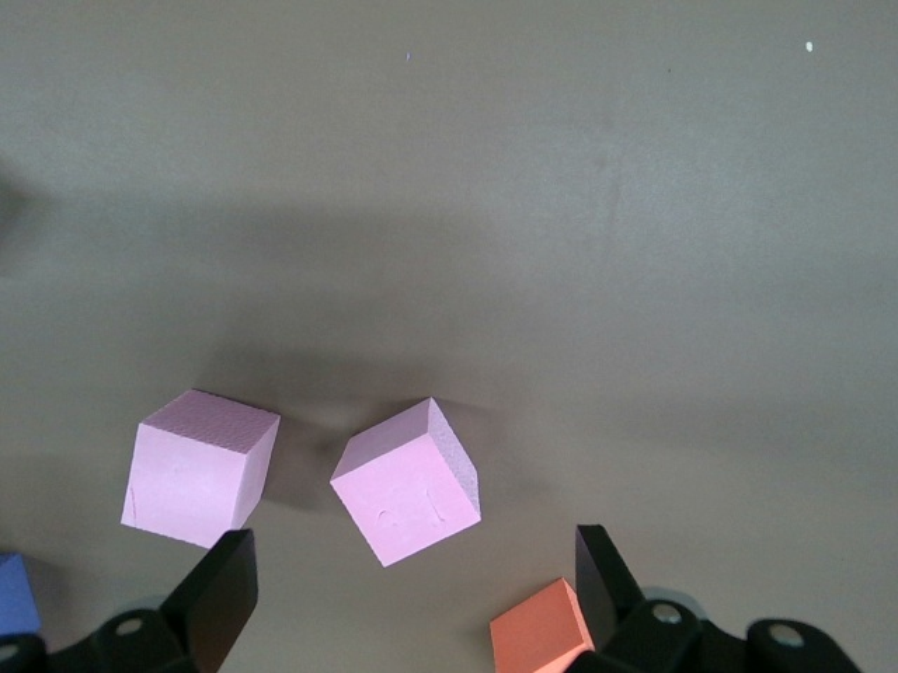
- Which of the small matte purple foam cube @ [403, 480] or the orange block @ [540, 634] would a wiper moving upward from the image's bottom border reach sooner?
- the orange block
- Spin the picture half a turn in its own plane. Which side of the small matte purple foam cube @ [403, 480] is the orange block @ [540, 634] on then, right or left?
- left
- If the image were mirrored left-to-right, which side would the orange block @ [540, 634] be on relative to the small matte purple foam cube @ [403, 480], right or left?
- left
